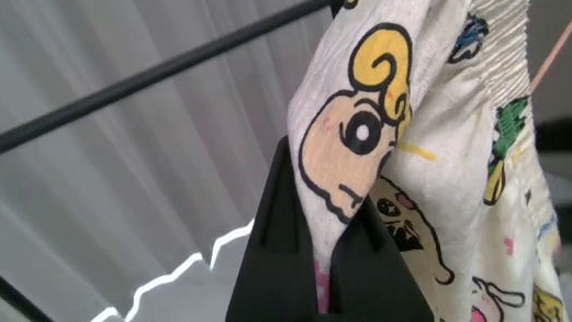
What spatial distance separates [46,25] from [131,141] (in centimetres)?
45.0

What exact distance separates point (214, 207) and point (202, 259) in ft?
0.848

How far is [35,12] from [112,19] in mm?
202

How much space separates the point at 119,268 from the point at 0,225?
0.484 metres

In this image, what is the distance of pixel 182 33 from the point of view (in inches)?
47.79

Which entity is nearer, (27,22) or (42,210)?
(27,22)

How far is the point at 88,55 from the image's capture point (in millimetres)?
1086

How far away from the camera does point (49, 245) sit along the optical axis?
1278 millimetres

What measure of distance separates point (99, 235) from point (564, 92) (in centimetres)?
193.6

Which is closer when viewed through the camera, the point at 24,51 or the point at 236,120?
the point at 24,51

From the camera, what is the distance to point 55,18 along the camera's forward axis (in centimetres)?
99.6

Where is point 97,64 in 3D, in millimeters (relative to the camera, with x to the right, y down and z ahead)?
(-607, -310, 1112)

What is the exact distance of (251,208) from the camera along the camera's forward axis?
169.2cm

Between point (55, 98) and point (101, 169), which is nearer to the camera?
point (55, 98)

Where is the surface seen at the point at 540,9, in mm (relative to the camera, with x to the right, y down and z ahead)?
(968, -578, 1358)

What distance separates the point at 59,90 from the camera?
1090mm

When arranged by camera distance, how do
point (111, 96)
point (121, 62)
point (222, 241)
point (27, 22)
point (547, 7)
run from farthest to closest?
point (222, 241) → point (547, 7) → point (121, 62) → point (27, 22) → point (111, 96)

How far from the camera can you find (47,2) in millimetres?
972

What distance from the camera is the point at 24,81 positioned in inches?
40.52

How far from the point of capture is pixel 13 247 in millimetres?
1213

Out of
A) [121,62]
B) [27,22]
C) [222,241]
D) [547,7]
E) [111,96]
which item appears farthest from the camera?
[222,241]

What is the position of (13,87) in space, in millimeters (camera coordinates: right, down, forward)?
(-811, -219, 1021)

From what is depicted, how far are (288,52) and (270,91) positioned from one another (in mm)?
176
